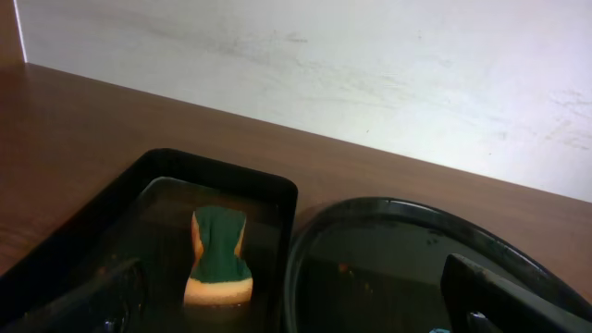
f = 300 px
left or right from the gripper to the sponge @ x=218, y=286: Left
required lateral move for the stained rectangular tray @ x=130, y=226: Left
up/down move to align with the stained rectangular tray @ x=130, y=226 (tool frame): 11.3 cm down
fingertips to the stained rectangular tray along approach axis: 17.2 cm
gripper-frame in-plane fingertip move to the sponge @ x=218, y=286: 6.3 cm left, then 12.0 cm down
